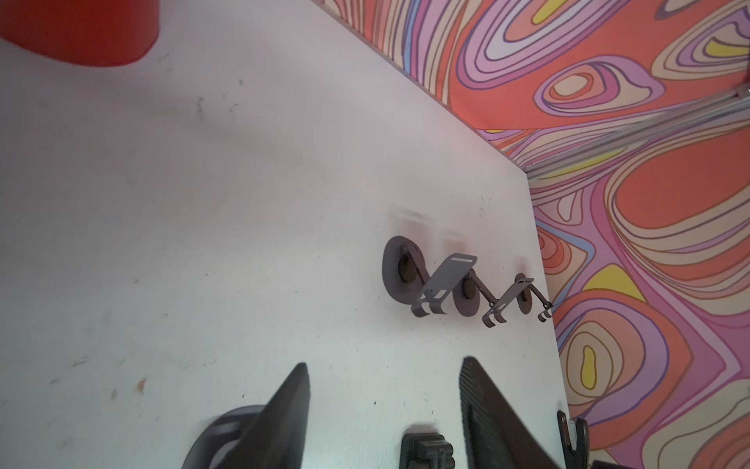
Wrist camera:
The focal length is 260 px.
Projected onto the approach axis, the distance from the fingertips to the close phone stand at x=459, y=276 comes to 193 mm.
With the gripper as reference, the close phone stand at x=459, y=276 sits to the right.
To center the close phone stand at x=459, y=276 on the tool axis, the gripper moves 99 mm right and 98 mm down.
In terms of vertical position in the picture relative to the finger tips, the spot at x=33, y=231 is further up.
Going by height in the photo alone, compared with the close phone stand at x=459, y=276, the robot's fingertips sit lower.
